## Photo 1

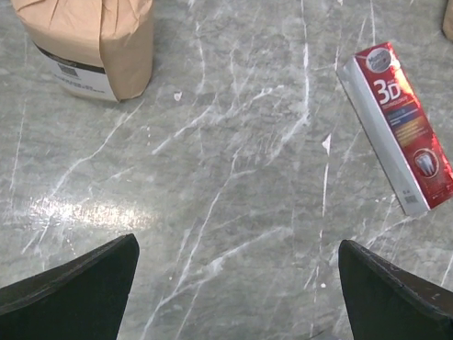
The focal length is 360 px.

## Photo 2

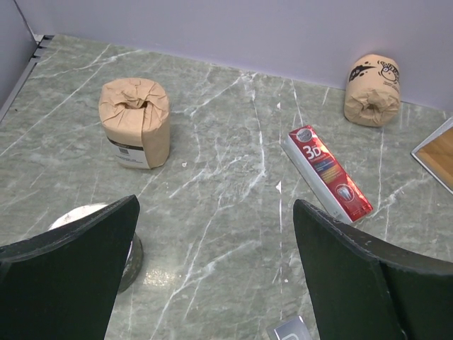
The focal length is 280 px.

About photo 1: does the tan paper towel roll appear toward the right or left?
left
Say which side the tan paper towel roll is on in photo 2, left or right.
right
